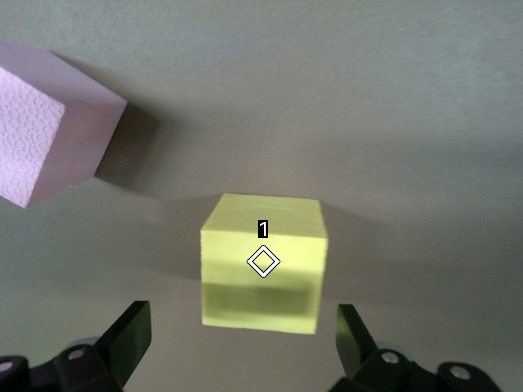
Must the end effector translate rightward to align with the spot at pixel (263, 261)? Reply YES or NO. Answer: YES
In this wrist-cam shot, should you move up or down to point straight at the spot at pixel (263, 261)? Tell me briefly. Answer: Direction: up.
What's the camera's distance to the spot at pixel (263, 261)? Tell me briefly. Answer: It's about 15.6 centimeters away.
